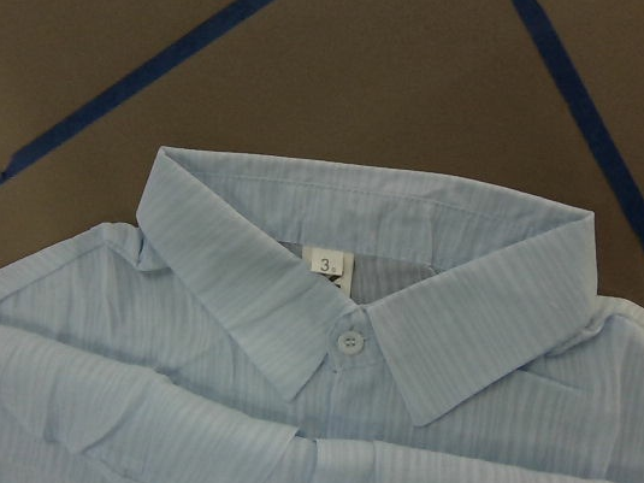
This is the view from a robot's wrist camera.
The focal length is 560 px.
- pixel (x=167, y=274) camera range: 280 mm
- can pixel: not in view
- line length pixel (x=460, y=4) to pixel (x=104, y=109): 178 mm
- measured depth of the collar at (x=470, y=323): 239 mm
